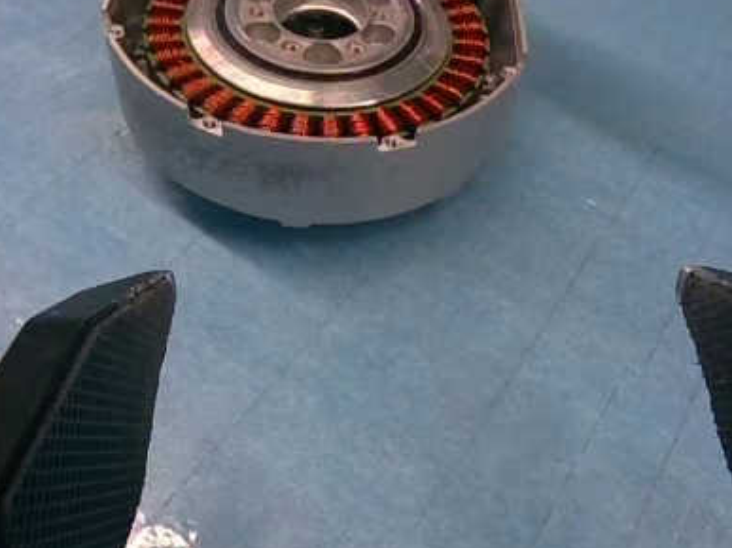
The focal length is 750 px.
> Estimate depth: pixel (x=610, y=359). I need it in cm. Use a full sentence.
The picture puts pixel (x=610, y=359) at a depth of 18.2 cm.
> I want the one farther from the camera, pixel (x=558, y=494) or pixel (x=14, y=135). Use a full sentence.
Comparing how far pixel (x=558, y=494) and pixel (x=14, y=135) are from the camera, the farther is pixel (x=14, y=135).
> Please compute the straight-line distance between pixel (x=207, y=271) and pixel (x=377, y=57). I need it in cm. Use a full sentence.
The real-world distance between pixel (x=207, y=271) and pixel (x=377, y=57) is approximately 6.7 cm.
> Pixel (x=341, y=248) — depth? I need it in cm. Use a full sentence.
The depth of pixel (x=341, y=248) is 19.1 cm.
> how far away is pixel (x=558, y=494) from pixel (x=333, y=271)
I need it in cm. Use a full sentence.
The direct distance between pixel (x=333, y=271) and pixel (x=558, y=494) works out to 7.2 cm.
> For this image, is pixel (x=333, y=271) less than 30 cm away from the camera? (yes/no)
Yes
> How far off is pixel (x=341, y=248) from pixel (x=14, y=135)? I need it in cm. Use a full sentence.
The estimated distance from pixel (x=341, y=248) to pixel (x=14, y=135) is 9.8 cm.
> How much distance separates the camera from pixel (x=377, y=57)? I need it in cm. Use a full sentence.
From the viewpoint of this photo, pixel (x=377, y=57) is 17.8 cm away.
